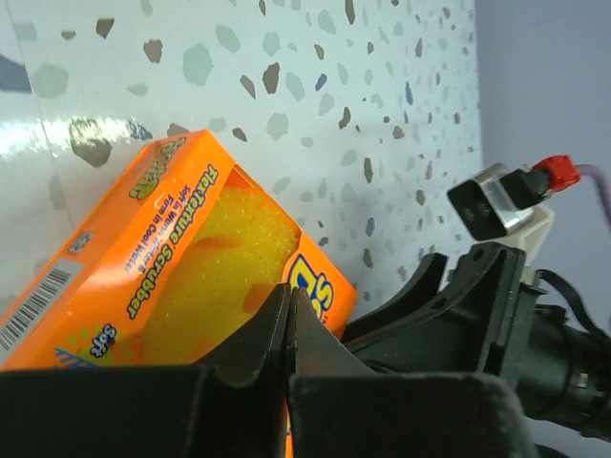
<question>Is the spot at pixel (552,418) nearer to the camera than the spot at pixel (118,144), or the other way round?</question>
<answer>The spot at pixel (118,144).</answer>
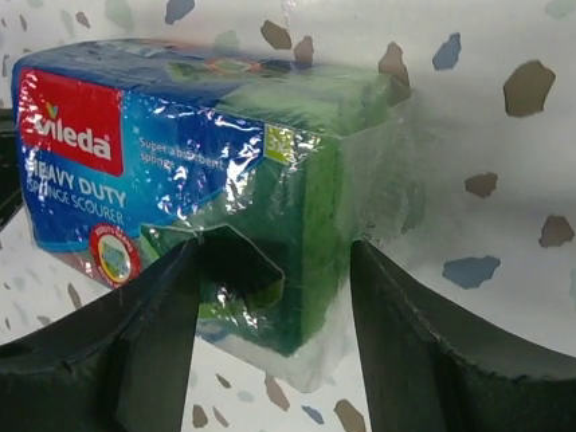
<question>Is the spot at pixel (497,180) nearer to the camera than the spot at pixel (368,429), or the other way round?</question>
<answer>The spot at pixel (497,180).</answer>
